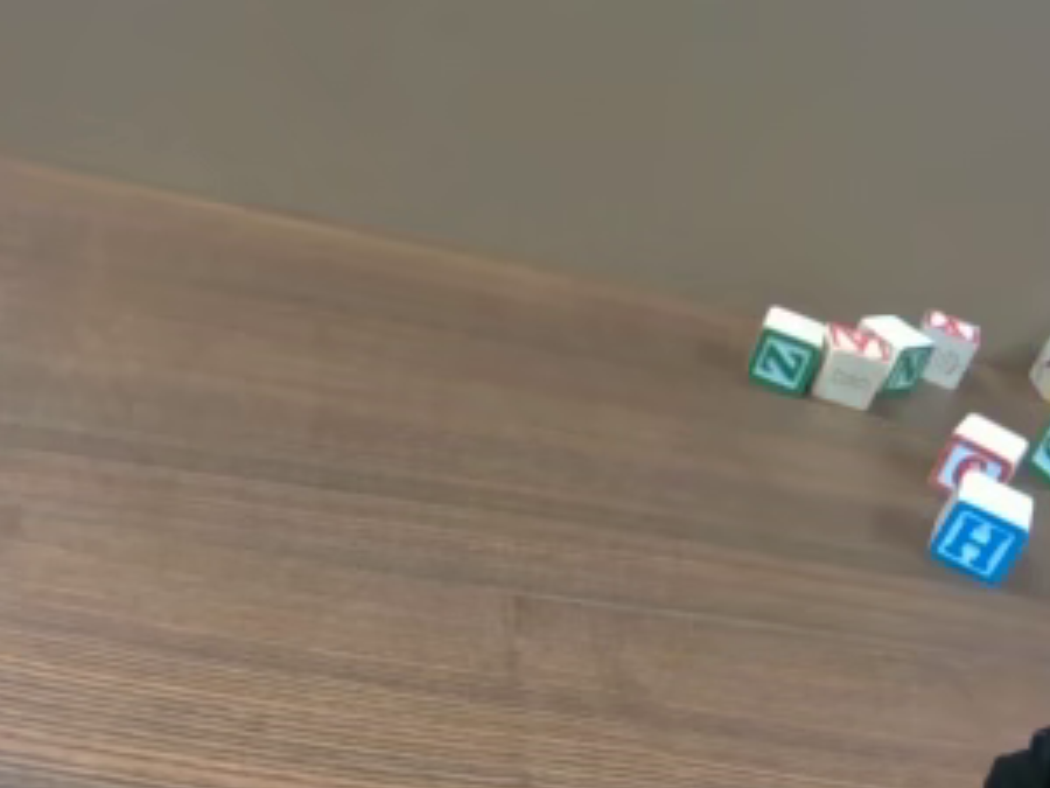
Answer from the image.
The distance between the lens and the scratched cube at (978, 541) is 0.461 metres.
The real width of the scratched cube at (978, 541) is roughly 0.035 metres.
